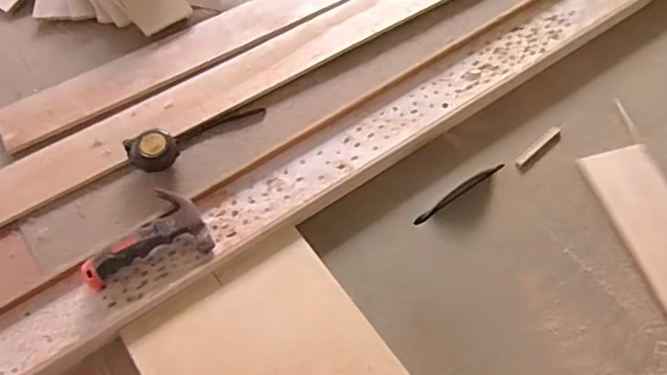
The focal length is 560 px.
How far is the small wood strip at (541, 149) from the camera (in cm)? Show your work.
Edges: (516, 169), (560, 129)
Physical size: about 8.5 cm
Size in pixels = sqrt((560 - 516)^2 + (169 - 129)^2) = 59 px
Depth = focal length * physical size / size in pixels = 560 * 8.5 / 59 = 80.7 cm
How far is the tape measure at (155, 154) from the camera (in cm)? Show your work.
Edges: (124, 148), (180, 148)
Physical size: about 8.2 cm
Size in pixels = 180 - 124 = 56 px
Depth = focal length * physical size / size in pixels = 560 * 8.2 / 56 = 82.0 cm
